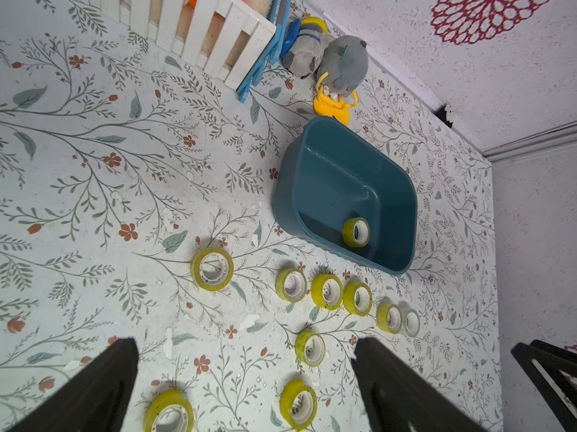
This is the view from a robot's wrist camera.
Q: Please give distance of the spot at pixel (509,273) from the spot at pixel (82,176).
[A] 277.6 cm
[B] 165.2 cm
[C] 98.3 cm
A: [C] 98.3 cm
Q: How far is the spot at pixel (82,176) from me, looking through this camera?
[A] 76.4 cm
[B] 33.2 cm
[C] 50.3 cm
[D] 21.8 cm
A: [D] 21.8 cm
Q: I'd like the distance from the camera to the spot at pixel (509,273).
[A] 52.9 cm
[B] 155.8 cm
[C] 108.7 cm
[D] 75.9 cm
A: [D] 75.9 cm
Q: Range to the spot at pixel (390,311)?
[A] 45.6 cm
[B] 110.6 cm
[C] 71.0 cm
A: [A] 45.6 cm
Q: Depth reading at the spot at pixel (366,350)?
[A] 9.5 cm
[B] 1.3 cm
[C] 4.9 cm
[D] 2.5 cm
A: [A] 9.5 cm
Q: the spot at pixel (442,379) vs the spot at pixel (287,224), which is further away
[A] the spot at pixel (442,379)
[B] the spot at pixel (287,224)
A: [A] the spot at pixel (442,379)
Q: Could you work out the distance between the spot at pixel (366,350) and the spot at pixel (287,224)?
[A] 24.4 cm
[B] 204.6 cm
[C] 100.7 cm
[D] 49.6 cm
A: [A] 24.4 cm
